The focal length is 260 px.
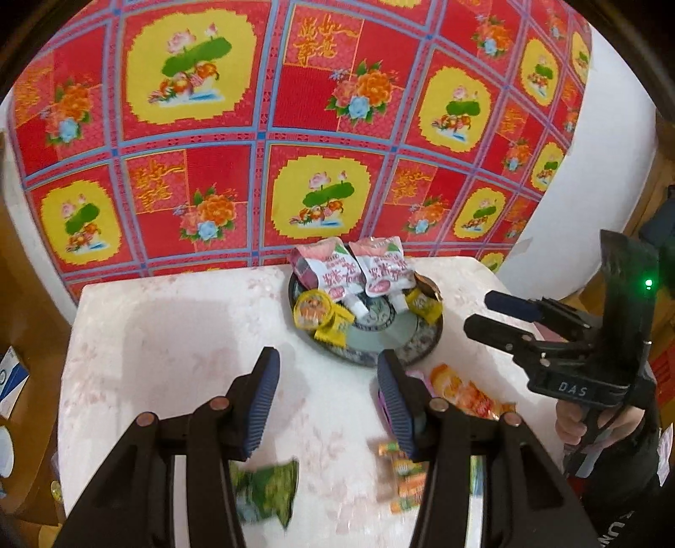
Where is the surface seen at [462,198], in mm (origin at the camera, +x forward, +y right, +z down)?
(343, 208, -137)

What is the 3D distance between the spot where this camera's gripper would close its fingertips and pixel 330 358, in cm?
11.0

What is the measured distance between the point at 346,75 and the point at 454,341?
1.012ft

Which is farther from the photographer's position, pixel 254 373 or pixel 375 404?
pixel 375 404

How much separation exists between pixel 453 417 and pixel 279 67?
0.857 feet

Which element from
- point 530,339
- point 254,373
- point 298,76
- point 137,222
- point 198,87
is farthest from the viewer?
point 137,222

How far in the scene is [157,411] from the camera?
161 millimetres

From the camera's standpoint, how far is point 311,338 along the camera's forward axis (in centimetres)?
22.4

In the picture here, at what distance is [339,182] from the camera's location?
272 millimetres

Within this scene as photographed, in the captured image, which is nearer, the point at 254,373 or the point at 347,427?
the point at 254,373

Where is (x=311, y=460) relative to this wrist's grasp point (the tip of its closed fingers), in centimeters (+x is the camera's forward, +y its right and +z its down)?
(3.5, -1.2, 9.8)

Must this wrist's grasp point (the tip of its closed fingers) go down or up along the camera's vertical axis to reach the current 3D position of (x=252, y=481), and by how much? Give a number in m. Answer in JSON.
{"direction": "down", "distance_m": 0.089}

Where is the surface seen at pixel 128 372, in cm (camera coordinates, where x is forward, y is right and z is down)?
(17.5, -18.2, 7.8)

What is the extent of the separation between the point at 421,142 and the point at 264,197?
19.3cm

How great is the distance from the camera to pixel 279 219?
28.5 centimetres

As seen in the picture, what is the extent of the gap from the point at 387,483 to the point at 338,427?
0.214ft

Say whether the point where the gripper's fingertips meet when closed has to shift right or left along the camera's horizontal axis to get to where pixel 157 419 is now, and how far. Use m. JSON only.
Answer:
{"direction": "left", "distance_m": 0.056}

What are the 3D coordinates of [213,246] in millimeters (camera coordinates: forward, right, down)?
(281, -134, -47)

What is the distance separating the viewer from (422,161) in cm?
27.7

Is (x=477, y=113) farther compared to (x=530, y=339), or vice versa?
(x=477, y=113)

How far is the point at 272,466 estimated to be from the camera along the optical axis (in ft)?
0.44

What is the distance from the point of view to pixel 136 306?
0.734 feet

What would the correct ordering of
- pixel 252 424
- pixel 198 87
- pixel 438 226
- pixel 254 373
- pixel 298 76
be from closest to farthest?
pixel 252 424 → pixel 254 373 → pixel 198 87 → pixel 298 76 → pixel 438 226

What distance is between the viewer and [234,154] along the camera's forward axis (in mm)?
212

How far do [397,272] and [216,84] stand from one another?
272 mm

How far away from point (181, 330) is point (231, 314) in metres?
0.06

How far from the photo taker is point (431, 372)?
23.7 cm
